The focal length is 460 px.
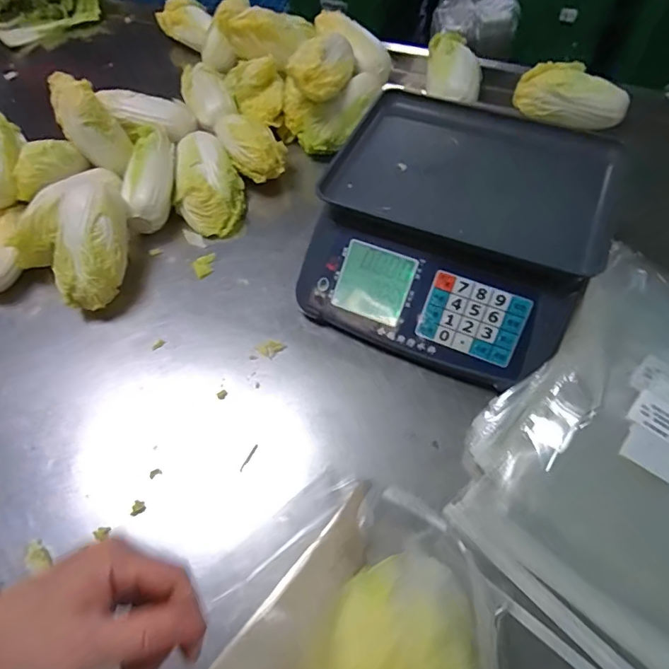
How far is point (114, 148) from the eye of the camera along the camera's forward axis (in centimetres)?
72.5

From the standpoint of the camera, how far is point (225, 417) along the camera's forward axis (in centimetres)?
55.5

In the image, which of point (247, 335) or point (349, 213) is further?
point (247, 335)

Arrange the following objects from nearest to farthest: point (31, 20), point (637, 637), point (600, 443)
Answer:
point (637, 637) → point (600, 443) → point (31, 20)

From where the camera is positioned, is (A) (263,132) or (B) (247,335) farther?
(A) (263,132)

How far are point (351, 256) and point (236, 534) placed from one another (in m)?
0.345

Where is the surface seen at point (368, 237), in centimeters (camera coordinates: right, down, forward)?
(4.2, -12.0, 56.6)

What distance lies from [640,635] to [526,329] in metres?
0.306

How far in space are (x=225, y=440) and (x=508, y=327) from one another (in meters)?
0.353

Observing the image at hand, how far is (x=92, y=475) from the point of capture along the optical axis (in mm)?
525

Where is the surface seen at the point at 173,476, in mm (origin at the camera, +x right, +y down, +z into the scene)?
(-183, 162, 524)

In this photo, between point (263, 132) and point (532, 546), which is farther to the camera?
point (263, 132)

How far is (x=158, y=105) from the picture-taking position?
0.762 meters

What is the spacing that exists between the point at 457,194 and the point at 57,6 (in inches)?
42.98

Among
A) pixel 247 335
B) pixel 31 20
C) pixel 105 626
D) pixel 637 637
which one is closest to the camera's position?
pixel 105 626

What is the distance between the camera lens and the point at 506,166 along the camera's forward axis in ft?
2.016

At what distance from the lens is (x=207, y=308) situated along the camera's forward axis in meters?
0.648

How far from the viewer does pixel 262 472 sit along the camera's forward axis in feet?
1.705

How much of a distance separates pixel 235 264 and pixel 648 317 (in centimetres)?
54.7

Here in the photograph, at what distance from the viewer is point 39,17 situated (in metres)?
1.042

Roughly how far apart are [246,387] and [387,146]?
1.188ft

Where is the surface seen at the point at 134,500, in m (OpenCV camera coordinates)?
(-0.221, 0.183, 0.506)

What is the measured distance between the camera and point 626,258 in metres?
0.598
